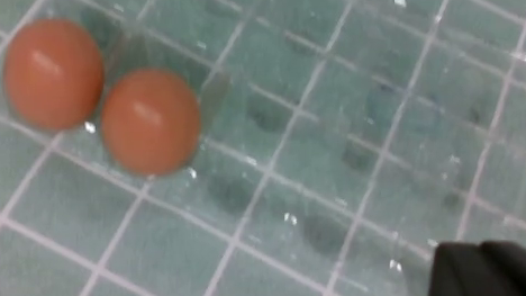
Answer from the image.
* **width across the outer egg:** 4.2 cm
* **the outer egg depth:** 28.1 cm
